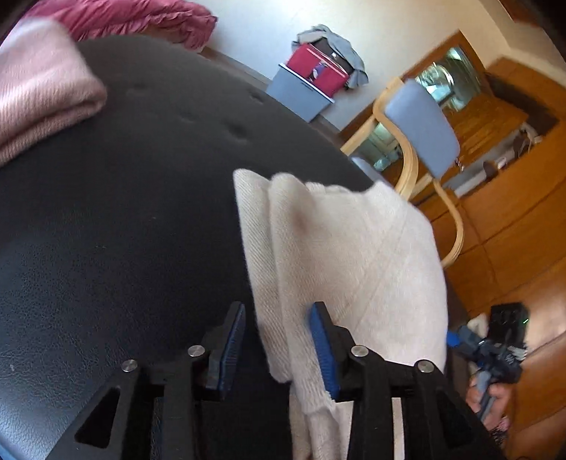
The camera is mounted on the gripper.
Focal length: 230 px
Depth check: is the spot at column 222, row 407 in front of the spot at column 206, row 306 from the camera's point of view? yes
Depth check: is the spot at column 398, row 160 in front of the spot at column 290, row 336 from the camera's point of view? no
Depth check: is the spot at column 175, row 96 in front of the spot at column 99, row 356 from the camera's point of view? no
What's the depth of the spot at column 150, row 189 in this frame? Report lengths in millimetres. 131 millimetres
how far away is the spot at column 175, row 96 from the spot at column 398, row 160
Report lengths in millimetres. 2901 millimetres
